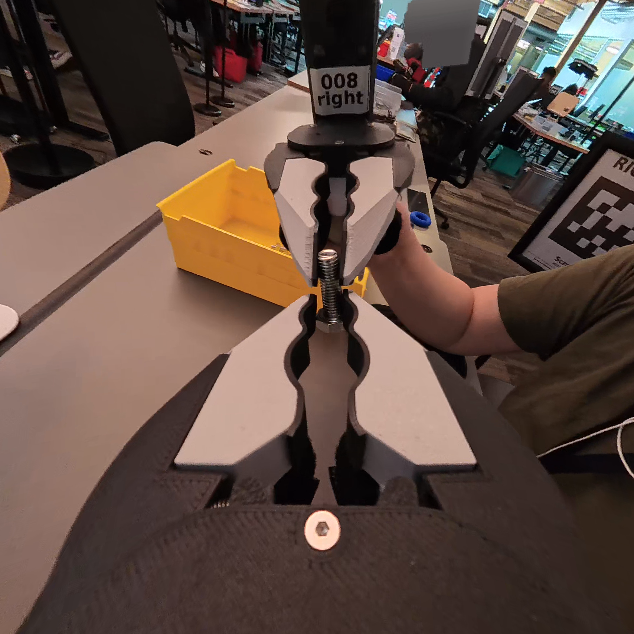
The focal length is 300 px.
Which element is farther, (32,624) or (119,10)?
(119,10)

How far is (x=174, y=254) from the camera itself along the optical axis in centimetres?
44.6

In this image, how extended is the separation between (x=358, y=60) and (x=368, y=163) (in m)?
0.070

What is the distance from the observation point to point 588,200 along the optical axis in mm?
622

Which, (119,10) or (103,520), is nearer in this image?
(103,520)

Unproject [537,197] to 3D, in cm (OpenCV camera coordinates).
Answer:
(276.9, -150.1, 362.8)

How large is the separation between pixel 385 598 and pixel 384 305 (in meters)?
0.479

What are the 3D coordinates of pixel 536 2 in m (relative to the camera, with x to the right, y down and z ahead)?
(3.528, -5.040, 4.688)

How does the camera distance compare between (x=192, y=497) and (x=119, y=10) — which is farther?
(x=119, y=10)

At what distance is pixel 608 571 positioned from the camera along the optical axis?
0.749 feet

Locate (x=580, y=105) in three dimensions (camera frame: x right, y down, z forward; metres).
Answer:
(4.395, -3.514, 4.799)

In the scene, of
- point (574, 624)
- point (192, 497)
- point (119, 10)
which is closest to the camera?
point (574, 624)

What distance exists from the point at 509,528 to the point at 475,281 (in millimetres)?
2308

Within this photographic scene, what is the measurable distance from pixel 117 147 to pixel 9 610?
0.920m

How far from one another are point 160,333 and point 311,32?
13.31 inches

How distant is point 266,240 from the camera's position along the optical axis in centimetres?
57.3

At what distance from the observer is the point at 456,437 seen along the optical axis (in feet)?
0.220

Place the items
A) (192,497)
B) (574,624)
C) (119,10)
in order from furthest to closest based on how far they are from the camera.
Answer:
(119,10), (192,497), (574,624)

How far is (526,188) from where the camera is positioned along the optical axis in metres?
3.592

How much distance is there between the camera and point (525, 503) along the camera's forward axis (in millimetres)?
54

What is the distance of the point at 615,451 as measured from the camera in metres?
0.254

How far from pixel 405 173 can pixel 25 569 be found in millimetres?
372

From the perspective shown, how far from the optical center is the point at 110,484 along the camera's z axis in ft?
0.206
